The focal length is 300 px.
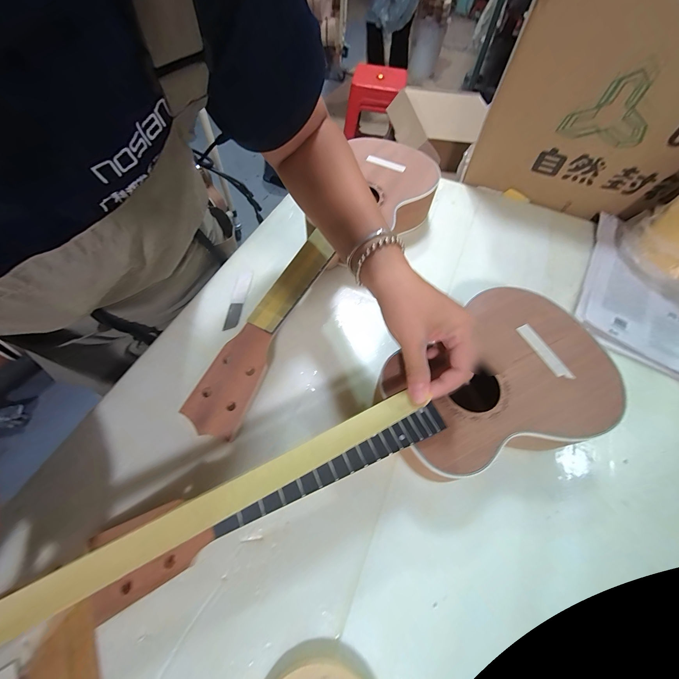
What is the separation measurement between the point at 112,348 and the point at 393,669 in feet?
1.583

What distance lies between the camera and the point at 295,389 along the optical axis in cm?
34.3

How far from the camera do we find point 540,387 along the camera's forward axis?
0.955ft

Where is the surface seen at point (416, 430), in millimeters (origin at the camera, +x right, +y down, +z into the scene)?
(69, 81, 267)

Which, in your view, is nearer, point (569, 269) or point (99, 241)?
point (99, 241)

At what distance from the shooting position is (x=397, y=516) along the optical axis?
0.291 m

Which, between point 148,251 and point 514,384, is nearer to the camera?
point 148,251

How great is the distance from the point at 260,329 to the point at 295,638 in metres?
0.274

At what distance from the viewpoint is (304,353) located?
1.214 feet

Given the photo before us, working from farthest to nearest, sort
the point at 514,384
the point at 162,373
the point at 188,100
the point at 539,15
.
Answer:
the point at 539,15 > the point at 162,373 > the point at 514,384 > the point at 188,100

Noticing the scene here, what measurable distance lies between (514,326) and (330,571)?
0.995ft

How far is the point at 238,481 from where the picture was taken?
0.715 ft

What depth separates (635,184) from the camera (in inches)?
18.93

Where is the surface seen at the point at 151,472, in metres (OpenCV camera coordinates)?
(-0.191, 0.136, 0.303)

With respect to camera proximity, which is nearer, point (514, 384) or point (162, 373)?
point (514, 384)

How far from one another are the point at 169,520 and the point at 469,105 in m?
1.252

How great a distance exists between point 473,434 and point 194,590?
0.281m

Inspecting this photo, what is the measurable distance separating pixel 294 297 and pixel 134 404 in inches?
8.57

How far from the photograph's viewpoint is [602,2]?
0.363 metres

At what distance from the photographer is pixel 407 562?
0.899ft

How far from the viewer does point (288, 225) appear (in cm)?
49.0

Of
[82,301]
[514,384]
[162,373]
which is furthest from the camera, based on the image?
[162,373]

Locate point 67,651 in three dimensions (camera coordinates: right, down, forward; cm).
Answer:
(-21.2, 24.4, 23.2)
